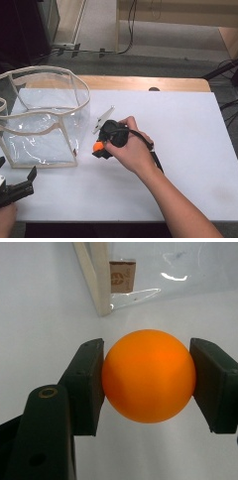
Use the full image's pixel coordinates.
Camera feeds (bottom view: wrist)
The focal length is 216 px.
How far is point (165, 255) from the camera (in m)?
0.204
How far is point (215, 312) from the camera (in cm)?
18.9
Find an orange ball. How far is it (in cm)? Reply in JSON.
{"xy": [148, 376], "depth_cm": 8.7}
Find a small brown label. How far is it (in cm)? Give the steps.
Position in the image: (123, 276)
Edge pixels: (111, 277), (134, 276)
Apparent size = √((134 − 111)² + (277 − 276)²) = 23 px
True size ≈ 1.6 cm
Depth = focal length × true size / apparent size = 216 × 1.6 / 23 = 15.0 cm
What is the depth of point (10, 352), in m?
0.189
